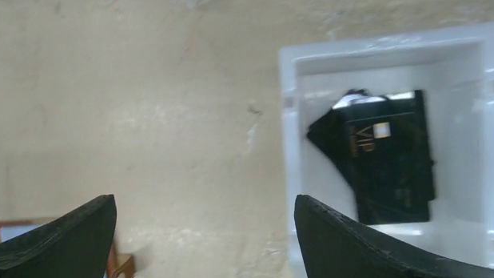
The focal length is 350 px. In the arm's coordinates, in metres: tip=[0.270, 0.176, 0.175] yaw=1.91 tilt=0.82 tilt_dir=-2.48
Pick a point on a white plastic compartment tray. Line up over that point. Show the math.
White plastic compartment tray: at (447, 62)
Going straight down, the gripper lands at: (266, 167)
Error right in the image ≈ 0.130 m
Error up in the image ≈ 0.079 m
Image right, in the arm's axes = (cos(yaw), sin(yaw)) = (cos(1.91), sin(1.91)) = (-0.333, 0.943)
Image up, in the arm's axes = (-sin(yaw), cos(yaw)) = (-0.943, -0.333)
Move = error right × image right + error up × image up = 0.130 × (-0.333, 0.943) + 0.079 × (-0.943, -0.333) = (-0.118, 0.096) m
Goal = tip + move = (0.270, 0.176) + (-0.118, 0.096) = (0.152, 0.272) m
Distance to move = √((-0.118)² + 0.096²) = 0.152 m
Lined up before the move (within 0.02 m)? 0.152 ≥ 0.02, so no
